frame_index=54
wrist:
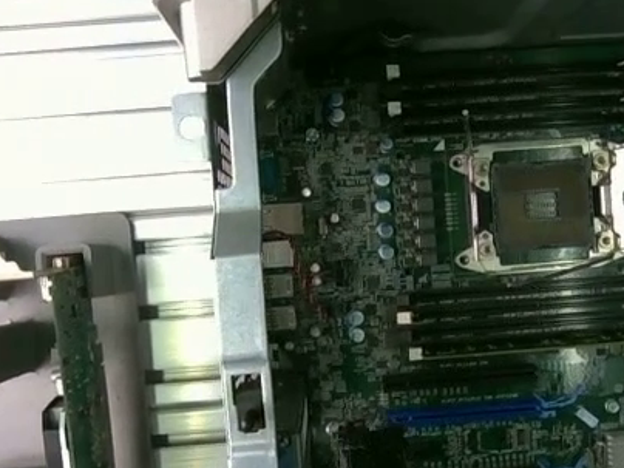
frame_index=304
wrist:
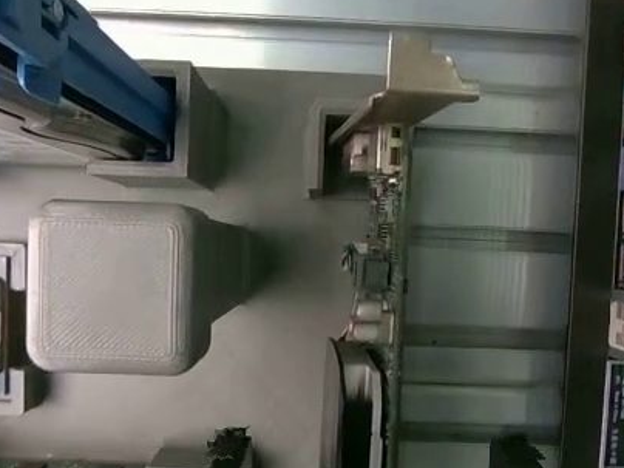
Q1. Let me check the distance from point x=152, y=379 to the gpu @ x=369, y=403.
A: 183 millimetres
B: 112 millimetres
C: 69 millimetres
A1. B

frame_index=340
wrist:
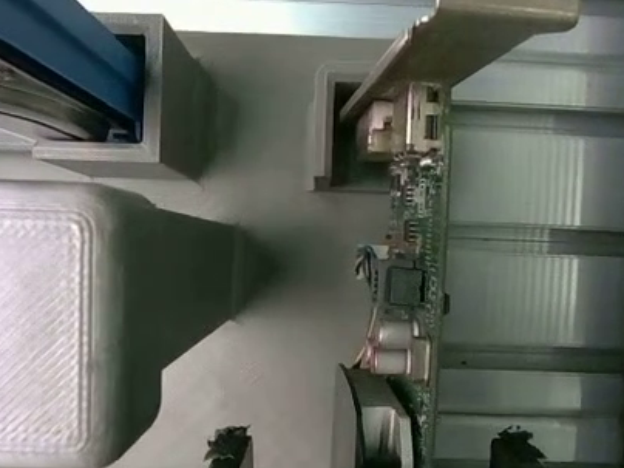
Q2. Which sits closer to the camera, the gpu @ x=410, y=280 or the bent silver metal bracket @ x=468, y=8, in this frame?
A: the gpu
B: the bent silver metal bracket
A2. B

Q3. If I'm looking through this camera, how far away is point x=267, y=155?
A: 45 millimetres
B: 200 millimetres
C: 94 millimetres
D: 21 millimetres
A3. B

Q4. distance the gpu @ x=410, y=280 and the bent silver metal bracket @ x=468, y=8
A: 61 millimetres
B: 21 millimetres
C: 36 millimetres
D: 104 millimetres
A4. A

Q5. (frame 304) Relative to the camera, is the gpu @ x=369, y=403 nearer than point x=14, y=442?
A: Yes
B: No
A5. A

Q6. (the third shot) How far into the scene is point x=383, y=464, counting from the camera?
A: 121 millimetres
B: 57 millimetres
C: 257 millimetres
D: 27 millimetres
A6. A

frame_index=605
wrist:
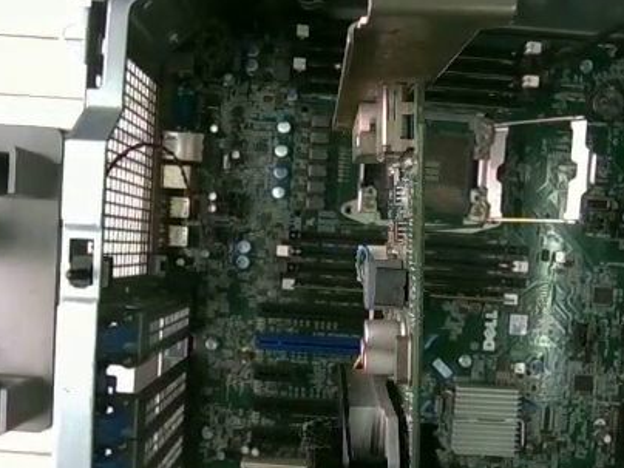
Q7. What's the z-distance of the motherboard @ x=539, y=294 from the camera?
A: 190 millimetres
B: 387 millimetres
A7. B

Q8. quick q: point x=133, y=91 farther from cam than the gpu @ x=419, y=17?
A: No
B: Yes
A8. B

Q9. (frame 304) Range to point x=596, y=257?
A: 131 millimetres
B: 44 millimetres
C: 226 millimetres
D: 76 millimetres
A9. C

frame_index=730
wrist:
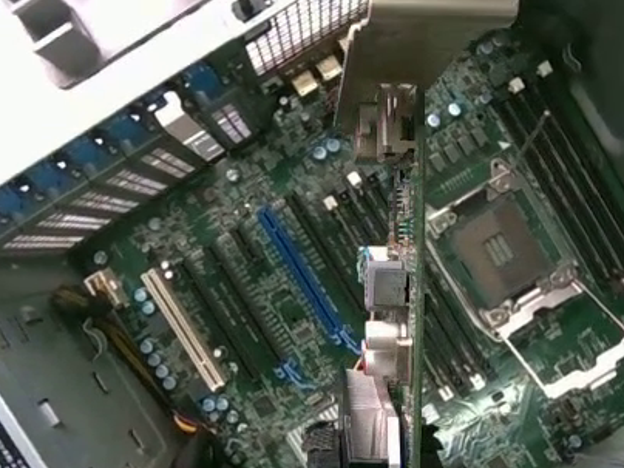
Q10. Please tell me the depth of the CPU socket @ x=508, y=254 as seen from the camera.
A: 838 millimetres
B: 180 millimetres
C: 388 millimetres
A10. C

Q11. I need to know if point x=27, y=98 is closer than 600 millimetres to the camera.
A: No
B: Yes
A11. B

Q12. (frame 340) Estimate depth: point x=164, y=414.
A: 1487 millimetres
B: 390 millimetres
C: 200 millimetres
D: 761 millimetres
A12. C

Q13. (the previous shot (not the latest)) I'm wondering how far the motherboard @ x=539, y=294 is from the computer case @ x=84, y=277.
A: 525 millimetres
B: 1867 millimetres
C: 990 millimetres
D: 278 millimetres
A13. D

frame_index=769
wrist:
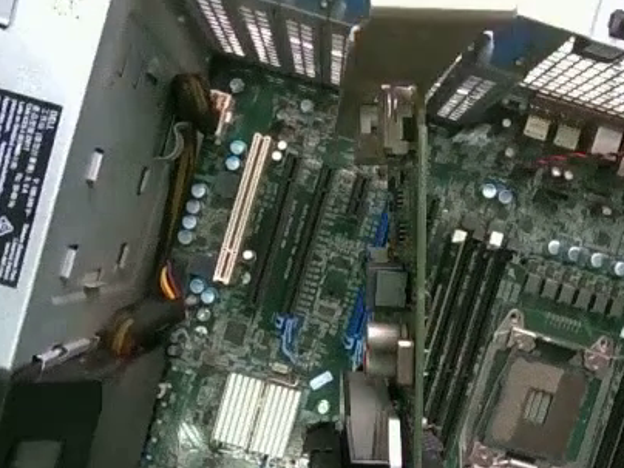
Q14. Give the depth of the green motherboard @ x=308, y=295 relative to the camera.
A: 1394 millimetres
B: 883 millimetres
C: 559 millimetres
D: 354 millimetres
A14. D

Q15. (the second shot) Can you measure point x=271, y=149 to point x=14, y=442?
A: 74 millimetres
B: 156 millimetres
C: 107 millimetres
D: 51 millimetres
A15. B

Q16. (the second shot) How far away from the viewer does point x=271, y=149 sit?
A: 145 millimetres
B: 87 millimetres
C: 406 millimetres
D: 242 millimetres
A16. D

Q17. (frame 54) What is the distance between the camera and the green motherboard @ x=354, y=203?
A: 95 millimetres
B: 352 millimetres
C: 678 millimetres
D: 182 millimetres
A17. B

